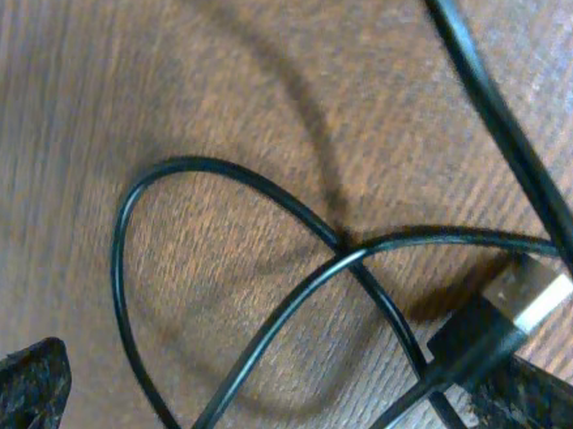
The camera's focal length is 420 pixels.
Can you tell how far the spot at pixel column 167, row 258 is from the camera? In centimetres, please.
11.5 centimetres

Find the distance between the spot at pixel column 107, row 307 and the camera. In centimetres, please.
12.4 centimetres

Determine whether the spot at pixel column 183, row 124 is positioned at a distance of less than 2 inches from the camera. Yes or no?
no

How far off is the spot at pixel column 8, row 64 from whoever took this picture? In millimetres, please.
111 millimetres

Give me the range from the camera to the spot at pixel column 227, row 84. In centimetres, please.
9.9 centimetres

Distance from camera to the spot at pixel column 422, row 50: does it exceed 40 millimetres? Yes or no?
yes

